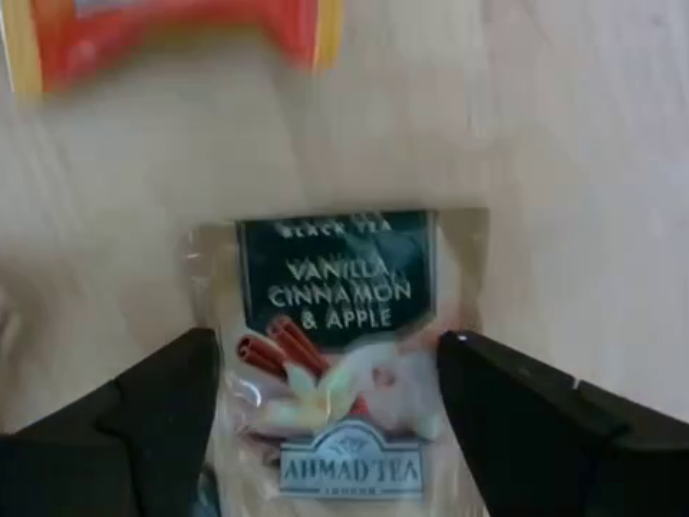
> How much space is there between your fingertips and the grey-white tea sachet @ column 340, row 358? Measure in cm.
1.1 centimetres
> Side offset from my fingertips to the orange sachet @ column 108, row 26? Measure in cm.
Left 4.0 centimetres
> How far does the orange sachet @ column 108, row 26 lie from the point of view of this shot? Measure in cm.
7.7 centimetres
